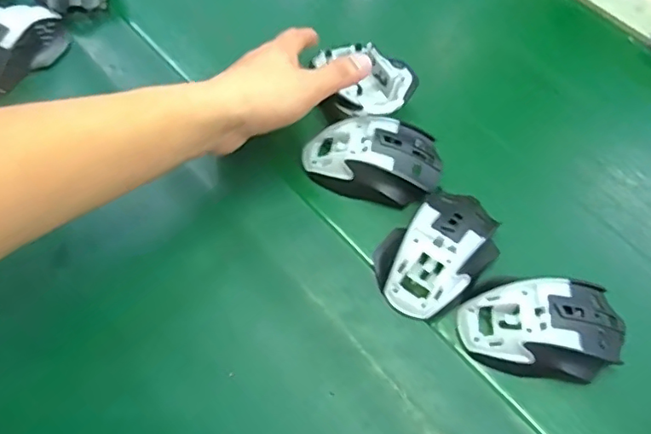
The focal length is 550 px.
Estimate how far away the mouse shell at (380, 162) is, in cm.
47.8
